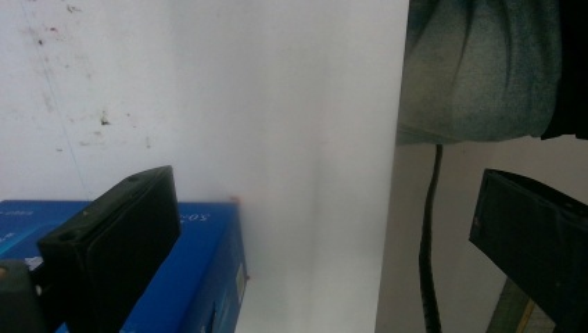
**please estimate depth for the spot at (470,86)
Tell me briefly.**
Close to 0.339 meters.

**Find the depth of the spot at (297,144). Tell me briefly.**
0.264 meters from the camera.

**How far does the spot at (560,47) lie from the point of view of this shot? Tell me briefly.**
Roughly 0.304 meters from the viewpoint.

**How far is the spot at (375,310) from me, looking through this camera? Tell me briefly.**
Its depth is about 0.330 meters.

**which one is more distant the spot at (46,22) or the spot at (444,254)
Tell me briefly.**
That's the spot at (444,254).

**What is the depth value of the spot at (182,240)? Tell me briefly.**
The spot at (182,240) sits about 0.233 meters away.

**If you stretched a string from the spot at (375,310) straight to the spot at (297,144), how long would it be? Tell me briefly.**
Close to 0.208 meters.

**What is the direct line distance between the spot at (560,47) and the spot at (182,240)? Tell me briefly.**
About 0.406 meters.

